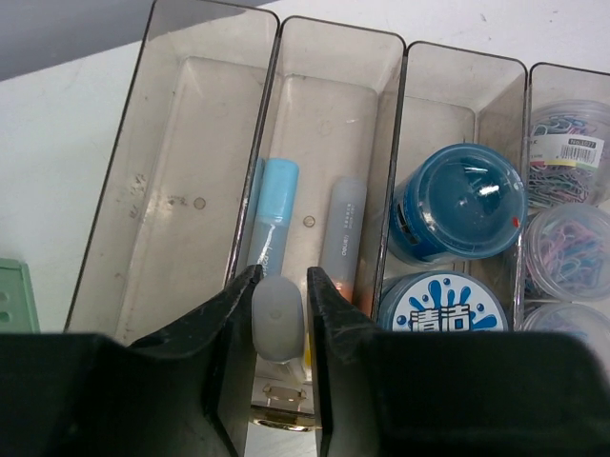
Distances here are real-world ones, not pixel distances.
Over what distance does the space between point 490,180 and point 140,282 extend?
0.744 feet

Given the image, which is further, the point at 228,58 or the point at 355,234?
the point at 228,58

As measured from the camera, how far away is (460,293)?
0.191 metres

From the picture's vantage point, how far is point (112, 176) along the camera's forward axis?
208 millimetres

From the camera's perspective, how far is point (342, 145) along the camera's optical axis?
0.912ft

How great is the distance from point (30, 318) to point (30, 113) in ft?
0.486

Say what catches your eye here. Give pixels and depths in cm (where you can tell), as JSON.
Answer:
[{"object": "frosted grey pen", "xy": [343, 224], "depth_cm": 25.4}, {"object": "blue-and-white splash-patterned lid", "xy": [443, 307], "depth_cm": 19.0}, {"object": "clear tray", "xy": [272, 114]}, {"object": "pale blue pen", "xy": [276, 205], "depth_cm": 24.7}, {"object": "deep blue tub", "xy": [459, 202], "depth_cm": 20.0}]

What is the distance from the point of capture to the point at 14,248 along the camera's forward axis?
25.4 cm

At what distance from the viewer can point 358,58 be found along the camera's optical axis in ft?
0.849

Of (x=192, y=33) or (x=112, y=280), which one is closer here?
(x=112, y=280)

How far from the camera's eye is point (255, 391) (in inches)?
8.24

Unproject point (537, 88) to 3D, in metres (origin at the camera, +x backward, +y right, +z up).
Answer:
(-0.234, 0.151, 0.091)

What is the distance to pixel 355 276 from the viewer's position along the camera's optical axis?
24.7 centimetres

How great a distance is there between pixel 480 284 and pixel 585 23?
0.899 ft

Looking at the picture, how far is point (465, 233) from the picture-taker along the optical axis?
0.650 feet

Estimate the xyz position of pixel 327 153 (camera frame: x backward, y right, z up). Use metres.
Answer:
(-0.276, 0.022, 0.058)

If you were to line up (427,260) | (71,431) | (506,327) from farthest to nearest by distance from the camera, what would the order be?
(427,260)
(506,327)
(71,431)

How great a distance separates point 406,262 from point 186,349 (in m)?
0.214
